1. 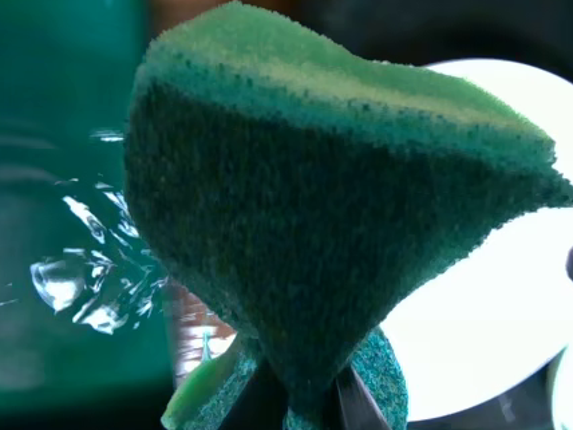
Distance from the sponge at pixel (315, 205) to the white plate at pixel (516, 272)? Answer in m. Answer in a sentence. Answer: It comes to 0.202 m.
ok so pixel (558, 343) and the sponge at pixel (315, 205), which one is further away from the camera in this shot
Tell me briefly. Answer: Pixel (558, 343), I'd say.
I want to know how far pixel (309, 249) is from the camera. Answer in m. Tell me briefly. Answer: 0.068 m from the camera.
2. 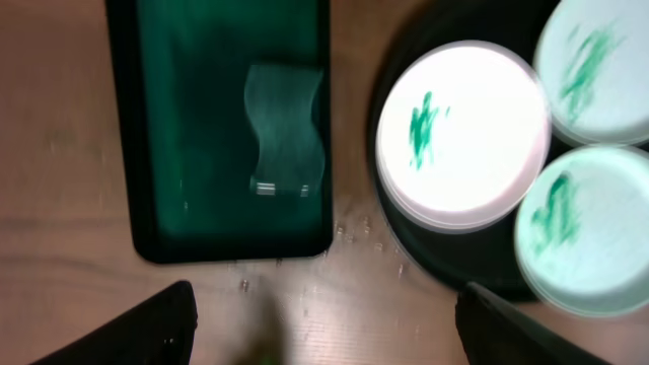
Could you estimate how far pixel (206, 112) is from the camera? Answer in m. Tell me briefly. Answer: 0.326 m.
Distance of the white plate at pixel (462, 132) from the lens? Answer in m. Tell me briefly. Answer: Close to 0.352 m.
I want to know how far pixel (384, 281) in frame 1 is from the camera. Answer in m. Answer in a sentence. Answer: The depth is 0.070 m.
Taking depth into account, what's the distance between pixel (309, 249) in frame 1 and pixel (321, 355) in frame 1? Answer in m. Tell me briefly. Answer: Just about 0.019 m.
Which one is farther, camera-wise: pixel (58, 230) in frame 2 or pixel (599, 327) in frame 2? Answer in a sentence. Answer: That's pixel (599, 327) in frame 2.
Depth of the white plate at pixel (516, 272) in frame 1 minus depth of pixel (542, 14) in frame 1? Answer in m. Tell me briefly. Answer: Looks like 0.051 m.
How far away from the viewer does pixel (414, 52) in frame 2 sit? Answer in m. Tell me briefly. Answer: Maybe 0.334 m.
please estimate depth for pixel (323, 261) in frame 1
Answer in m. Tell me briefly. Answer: 0.068 m from the camera.
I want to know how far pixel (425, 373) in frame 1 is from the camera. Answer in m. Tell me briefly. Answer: Depth: 0.241 m.
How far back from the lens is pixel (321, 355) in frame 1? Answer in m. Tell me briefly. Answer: Approximately 0.074 m.
